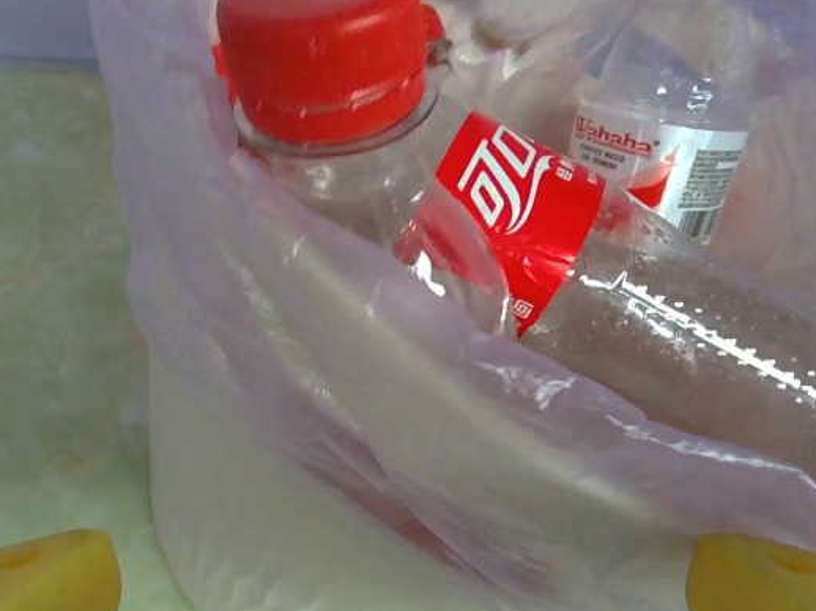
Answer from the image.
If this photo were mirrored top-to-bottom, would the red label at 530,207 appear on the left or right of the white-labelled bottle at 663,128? left
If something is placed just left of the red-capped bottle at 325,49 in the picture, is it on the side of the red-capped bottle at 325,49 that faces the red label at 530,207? no
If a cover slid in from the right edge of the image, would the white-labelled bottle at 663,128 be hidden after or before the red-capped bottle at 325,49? before
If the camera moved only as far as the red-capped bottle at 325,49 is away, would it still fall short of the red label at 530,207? yes
